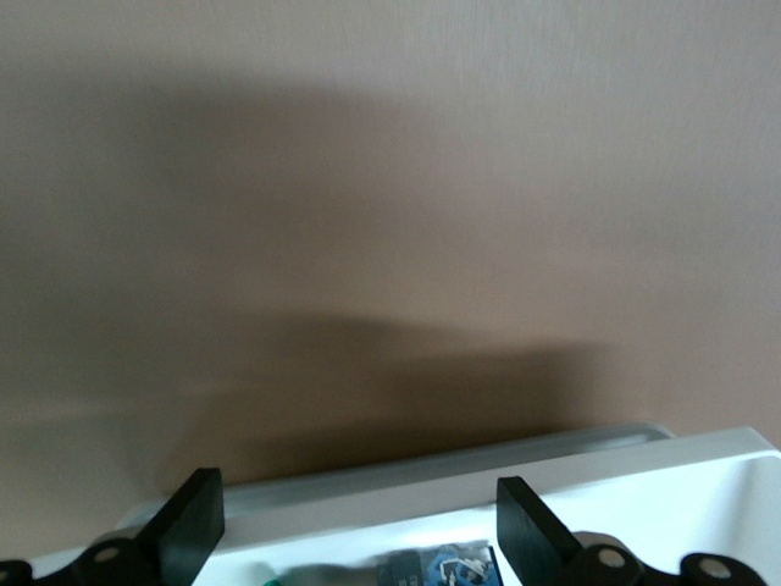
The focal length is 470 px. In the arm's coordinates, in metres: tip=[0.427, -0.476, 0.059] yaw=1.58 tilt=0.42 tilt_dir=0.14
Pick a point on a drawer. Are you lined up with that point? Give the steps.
Drawer: at (685, 490)
Spot straight below the gripper: (363, 363)
Error right in the image ~ 0.130 m
Error up in the image ~ -0.030 m
Image right, in the arm's axes = (cos(yaw), sin(yaw)) = (cos(1.58), sin(1.58)) = (-0.009, 1.000)
Image up, in the arm's axes = (-sin(yaw), cos(yaw)) = (-1.000, -0.009)
Move = error right * image right + error up * image up = 0.130 * (-0.009, 1.000) + (-0.030) * (-1.000, -0.009) = (0.029, 0.130) m
Goal = tip + move = (0.427, -0.476) + (0.029, 0.130) = (0.456, -0.346) m
Length of the move = sqrt(0.029**2 + 0.130**2) = 0.133 m
Lined up (within 0.02 m)? 0.133 >= 0.02, so no
